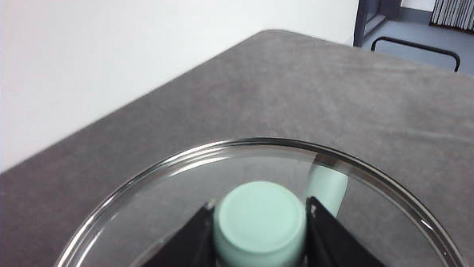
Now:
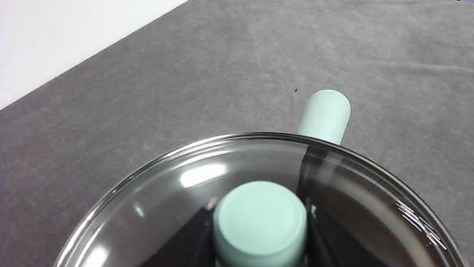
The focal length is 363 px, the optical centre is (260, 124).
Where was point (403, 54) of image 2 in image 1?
[401, 121]
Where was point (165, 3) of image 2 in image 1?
[185, 63]
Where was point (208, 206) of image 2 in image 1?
on the gripper
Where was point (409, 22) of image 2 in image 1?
[407, 90]
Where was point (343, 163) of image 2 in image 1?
moved
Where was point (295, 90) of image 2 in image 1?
hidden
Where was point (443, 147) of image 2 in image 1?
[437, 212]
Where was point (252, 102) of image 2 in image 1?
hidden
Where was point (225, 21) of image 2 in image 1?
[238, 81]
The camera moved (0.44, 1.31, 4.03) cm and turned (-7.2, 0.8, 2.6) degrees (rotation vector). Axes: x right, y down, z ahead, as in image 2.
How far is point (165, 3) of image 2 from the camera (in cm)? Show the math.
Same point in image 1: (185, 63)
Lens distortion: small
Corrected for the turn = (185, 63) rotated by (7.2, -0.8, -2.6) degrees = (174, 18)
Disparity in y = 18 − 3 = 15 px
Pixels from centre = 18 − 124 = -106 px
Depth = (focal length × move down − pixels from centre × move ahead) / disparity = (363 × 1.31 − (-106) × 4.03) / 15 = (475.53 − (-427.18)) / 15 = 902.71 / 15 = 60.2 cm
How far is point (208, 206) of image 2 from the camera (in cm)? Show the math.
Same point in image 1: it moves with the camera, so can't triangulate
Depth by eye ≈ 11.5 cm
